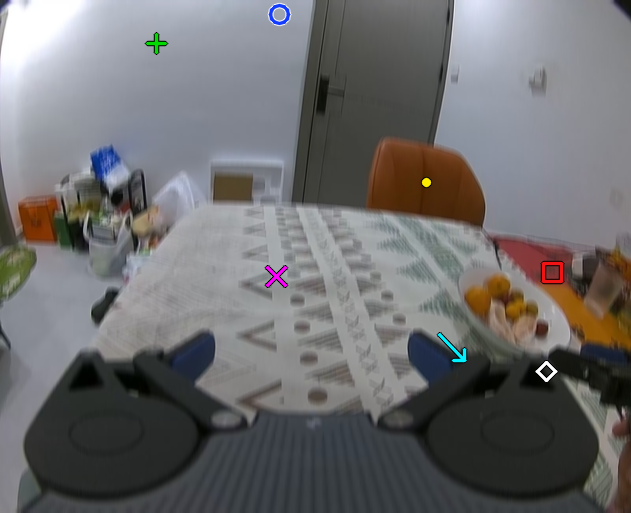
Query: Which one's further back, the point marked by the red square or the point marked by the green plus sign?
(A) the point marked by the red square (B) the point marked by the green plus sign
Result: B
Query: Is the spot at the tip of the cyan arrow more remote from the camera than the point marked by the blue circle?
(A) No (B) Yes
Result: A
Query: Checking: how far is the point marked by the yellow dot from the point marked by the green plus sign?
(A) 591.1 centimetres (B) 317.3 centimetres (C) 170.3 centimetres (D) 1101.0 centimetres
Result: C
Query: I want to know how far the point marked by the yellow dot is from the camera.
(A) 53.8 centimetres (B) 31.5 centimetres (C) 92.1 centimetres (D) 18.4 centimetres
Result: C
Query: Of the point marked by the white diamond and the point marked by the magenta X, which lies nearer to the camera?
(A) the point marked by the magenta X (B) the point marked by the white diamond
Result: B
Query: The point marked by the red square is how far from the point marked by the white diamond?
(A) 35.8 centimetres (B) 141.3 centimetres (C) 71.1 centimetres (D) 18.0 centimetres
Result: C
